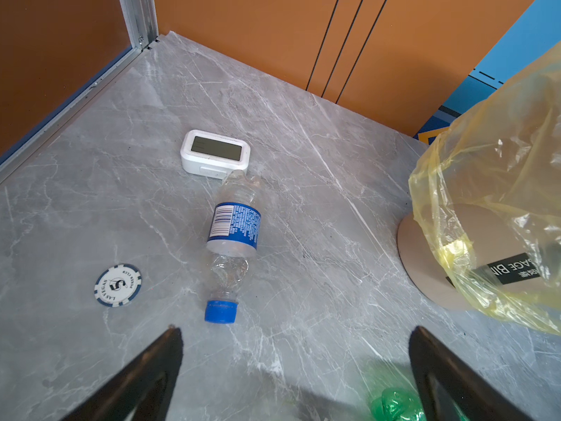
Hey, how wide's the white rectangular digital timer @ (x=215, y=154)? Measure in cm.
5.9 cm
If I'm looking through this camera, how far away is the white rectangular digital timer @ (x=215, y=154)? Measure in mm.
323 mm
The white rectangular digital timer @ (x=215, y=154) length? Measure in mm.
87 mm
